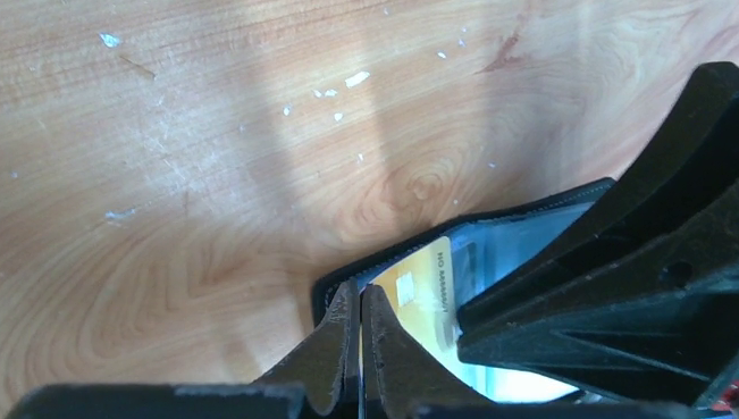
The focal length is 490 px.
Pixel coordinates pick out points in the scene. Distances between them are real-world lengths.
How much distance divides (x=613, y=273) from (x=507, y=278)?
40mm

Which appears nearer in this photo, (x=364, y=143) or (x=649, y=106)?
(x=364, y=143)

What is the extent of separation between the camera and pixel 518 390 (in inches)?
8.83

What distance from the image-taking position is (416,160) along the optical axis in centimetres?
17.8

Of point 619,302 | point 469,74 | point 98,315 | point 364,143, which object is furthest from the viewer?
point 469,74

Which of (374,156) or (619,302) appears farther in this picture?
(374,156)

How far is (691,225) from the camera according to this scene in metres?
0.131

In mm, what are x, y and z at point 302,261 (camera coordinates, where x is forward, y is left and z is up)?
(156, 21, -17)

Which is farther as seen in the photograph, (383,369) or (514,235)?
(514,235)

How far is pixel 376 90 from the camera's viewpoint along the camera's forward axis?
161mm

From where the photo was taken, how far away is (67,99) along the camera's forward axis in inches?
4.24

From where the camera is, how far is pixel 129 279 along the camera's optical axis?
0.405ft

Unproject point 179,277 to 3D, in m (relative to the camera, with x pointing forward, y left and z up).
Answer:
(0.132, 0.051, -0.019)

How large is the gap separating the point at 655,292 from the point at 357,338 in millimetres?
89

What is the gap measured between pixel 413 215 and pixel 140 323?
0.326 feet

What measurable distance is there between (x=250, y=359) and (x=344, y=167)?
0.068 metres

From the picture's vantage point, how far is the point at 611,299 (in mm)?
144

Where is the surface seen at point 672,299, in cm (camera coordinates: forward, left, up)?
(13.3, -8.3, -2.5)

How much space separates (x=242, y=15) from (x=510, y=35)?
0.113 metres

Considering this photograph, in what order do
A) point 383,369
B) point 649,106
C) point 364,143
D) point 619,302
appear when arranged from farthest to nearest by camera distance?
point 649,106 > point 364,143 > point 619,302 > point 383,369

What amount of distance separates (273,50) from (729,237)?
12.7 cm

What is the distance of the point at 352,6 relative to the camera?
0.488ft

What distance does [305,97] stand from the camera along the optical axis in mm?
145
